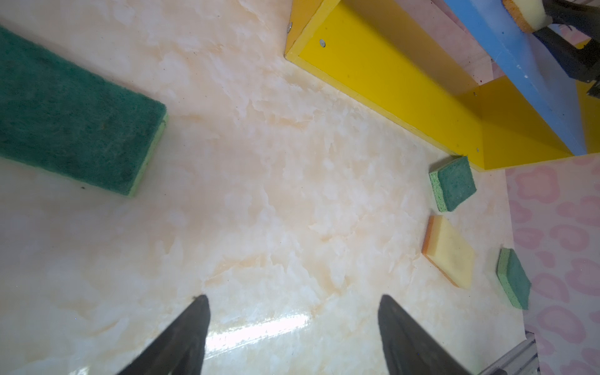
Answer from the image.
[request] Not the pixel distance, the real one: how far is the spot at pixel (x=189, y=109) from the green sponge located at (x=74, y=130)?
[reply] Roughly 8 cm.
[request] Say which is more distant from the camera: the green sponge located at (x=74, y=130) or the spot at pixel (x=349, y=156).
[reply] The spot at pixel (x=349, y=156).
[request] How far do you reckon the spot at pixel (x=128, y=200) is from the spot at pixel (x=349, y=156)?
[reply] Roughly 24 cm.
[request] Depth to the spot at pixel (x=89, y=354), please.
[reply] Roughly 14 cm.
